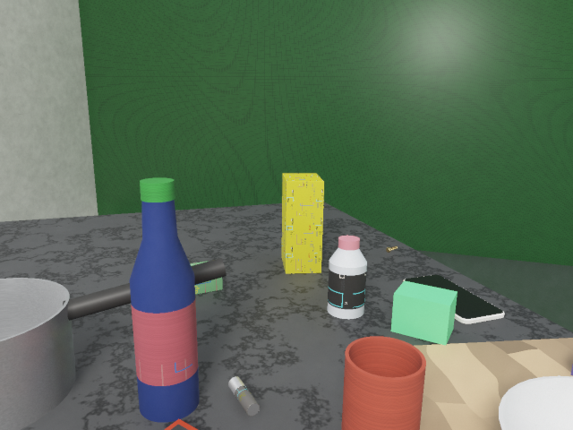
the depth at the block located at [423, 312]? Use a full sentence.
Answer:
Along the camera's viewing axis, the block located at [423, 312] is 59.0 cm out.
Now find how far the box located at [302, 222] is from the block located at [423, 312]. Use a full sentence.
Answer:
The estimated distance from the box located at [302, 222] to the block located at [423, 312] is 27.9 cm.
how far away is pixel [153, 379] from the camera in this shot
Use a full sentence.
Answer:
Measured from the camera, pixel [153, 379] is 43.1 cm away.
